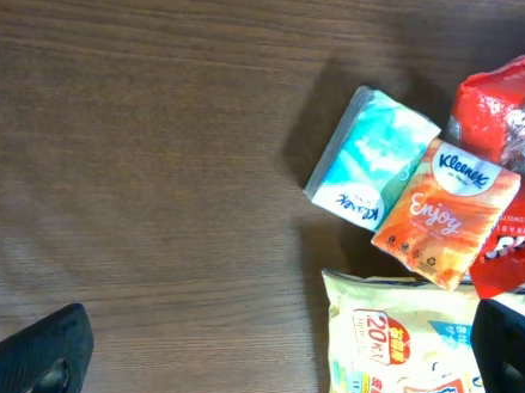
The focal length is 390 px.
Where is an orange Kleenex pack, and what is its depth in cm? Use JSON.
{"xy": [459, 191], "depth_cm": 21.8}
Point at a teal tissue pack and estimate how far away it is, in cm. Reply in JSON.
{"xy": [385, 133], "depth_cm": 22.4}
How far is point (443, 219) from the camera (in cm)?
21.9
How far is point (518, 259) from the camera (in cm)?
24.0
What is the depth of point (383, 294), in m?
0.23
